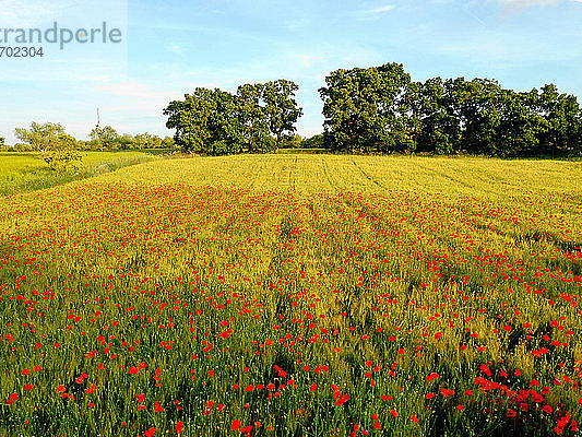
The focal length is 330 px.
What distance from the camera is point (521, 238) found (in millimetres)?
7982

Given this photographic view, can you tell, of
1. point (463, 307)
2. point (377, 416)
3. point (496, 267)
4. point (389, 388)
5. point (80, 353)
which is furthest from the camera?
point (496, 267)

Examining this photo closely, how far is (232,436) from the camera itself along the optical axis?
2283 millimetres

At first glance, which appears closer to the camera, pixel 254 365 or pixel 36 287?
pixel 254 365

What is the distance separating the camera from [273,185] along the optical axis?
18.7 m

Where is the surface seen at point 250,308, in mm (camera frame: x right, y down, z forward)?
(-520, 1158, 4269)

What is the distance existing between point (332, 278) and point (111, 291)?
131 inches

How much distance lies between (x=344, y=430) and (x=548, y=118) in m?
64.9

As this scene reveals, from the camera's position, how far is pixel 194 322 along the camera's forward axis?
380 centimetres

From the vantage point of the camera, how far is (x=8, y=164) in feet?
124

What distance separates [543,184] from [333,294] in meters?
19.1

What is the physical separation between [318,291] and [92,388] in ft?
9.93

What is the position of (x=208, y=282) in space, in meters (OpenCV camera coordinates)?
(-1.30, 1.00, 5.20)

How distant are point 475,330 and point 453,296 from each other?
74cm

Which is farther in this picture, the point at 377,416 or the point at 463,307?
the point at 463,307

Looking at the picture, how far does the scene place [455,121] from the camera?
2124 inches

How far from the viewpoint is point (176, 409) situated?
100 inches

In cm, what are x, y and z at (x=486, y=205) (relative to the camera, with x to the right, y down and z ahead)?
(709, -46, 1206)

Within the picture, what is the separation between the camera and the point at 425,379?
9.57 feet

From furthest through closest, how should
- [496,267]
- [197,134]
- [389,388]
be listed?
[197,134], [496,267], [389,388]

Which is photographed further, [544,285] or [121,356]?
[544,285]

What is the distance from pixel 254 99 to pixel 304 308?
64071 millimetres

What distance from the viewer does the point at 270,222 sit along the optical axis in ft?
32.3
